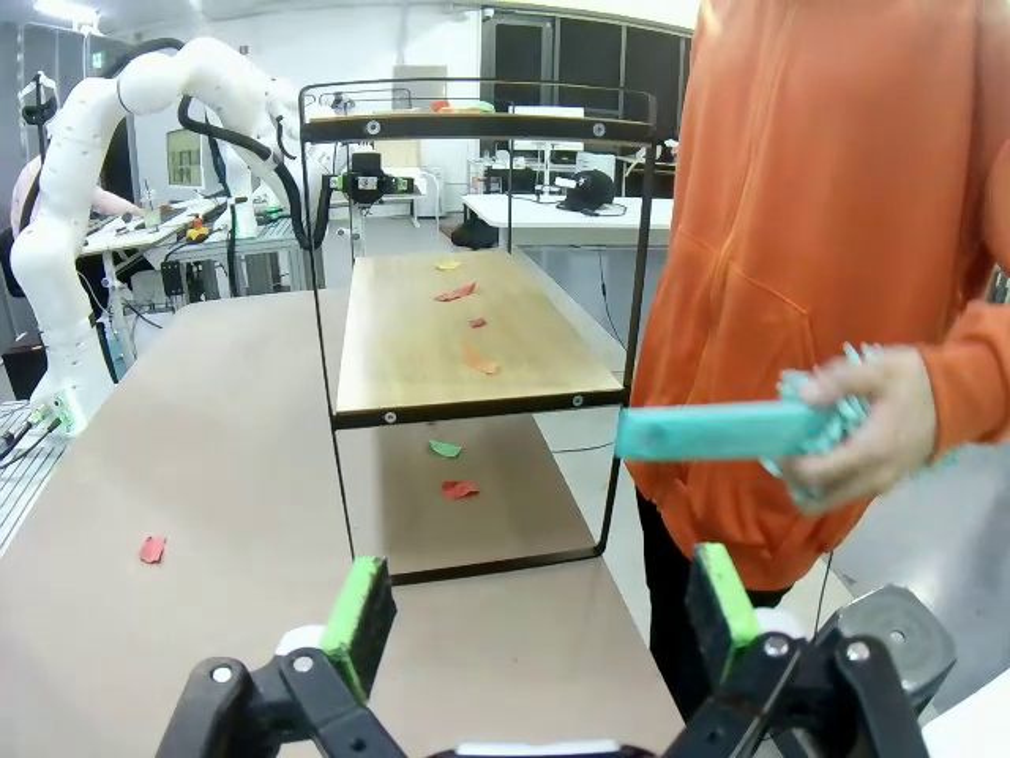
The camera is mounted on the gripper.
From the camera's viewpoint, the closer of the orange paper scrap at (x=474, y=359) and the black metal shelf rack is the black metal shelf rack.
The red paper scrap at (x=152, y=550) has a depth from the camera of 44.0 centimeters.
